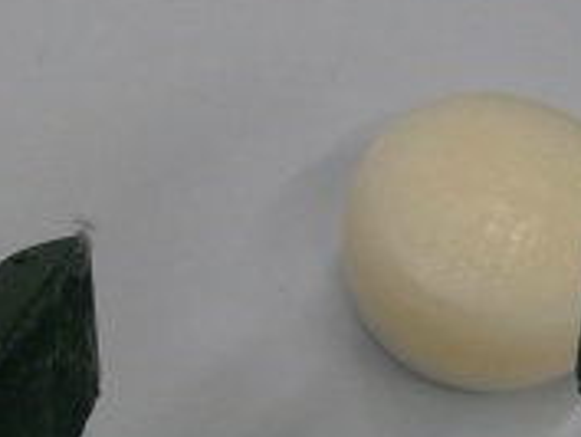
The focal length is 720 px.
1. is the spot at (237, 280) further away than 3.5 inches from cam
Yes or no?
Yes.
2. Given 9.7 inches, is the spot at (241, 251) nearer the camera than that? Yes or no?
Yes.
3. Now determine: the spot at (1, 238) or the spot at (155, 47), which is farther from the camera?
The spot at (155, 47).
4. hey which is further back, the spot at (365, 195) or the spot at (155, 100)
The spot at (155, 100).
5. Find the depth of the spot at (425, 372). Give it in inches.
6.1 inches.
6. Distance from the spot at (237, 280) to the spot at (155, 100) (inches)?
2.7 inches.
